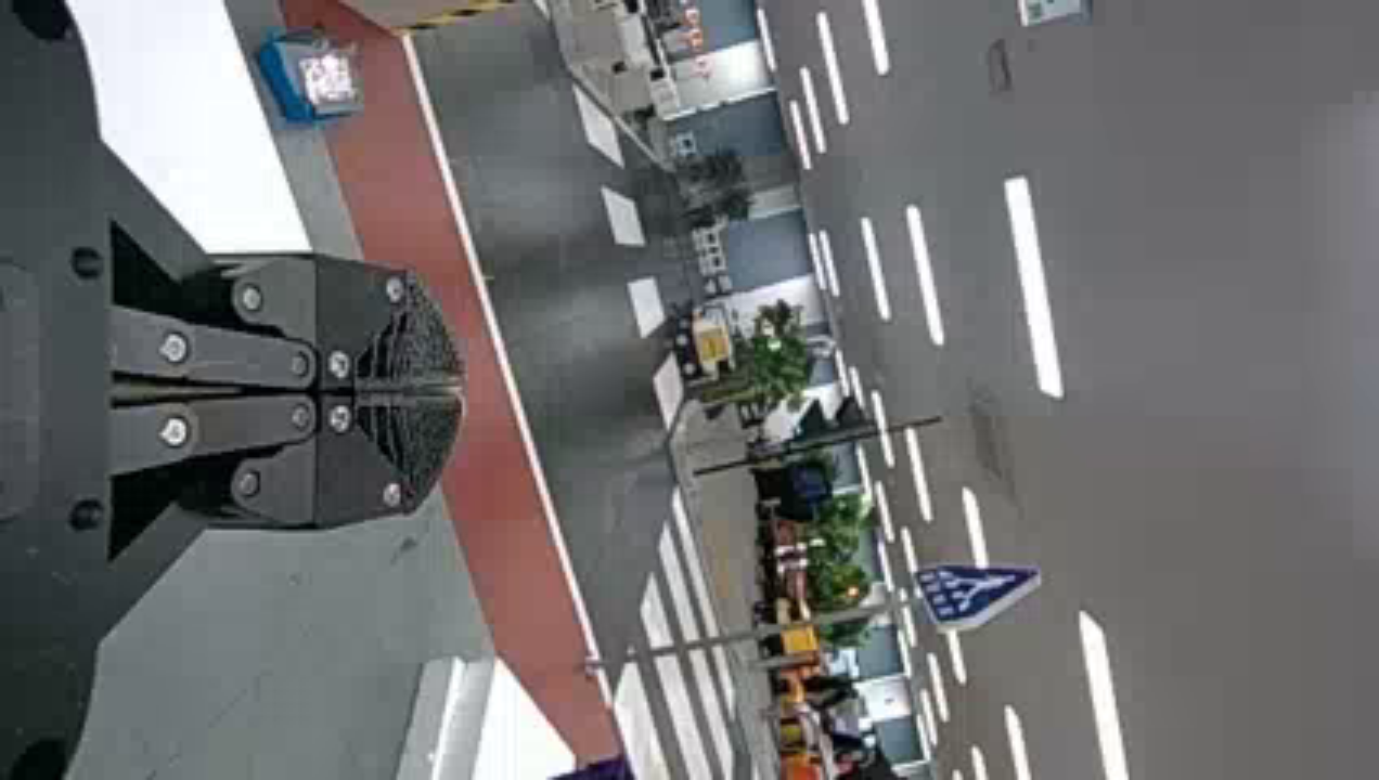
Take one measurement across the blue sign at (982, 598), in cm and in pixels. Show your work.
Real size ≈ 37.2 cm
Opposite edges: (925, 598), (1019, 598)
Size in pixels = 1019 - 925 = 94 px
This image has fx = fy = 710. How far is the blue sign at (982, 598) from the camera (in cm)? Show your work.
Distance = focal length * real size / size in pixels = 710 * 37.2 / 94 = 281.0 cm
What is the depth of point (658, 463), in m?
6.18
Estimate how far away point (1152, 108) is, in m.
2.57
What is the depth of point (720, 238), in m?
14.05
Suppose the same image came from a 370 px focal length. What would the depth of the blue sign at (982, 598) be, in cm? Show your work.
Distance = focal length * real size / size in pixels = 370 * 37.2 / 94 = 146.4 cm
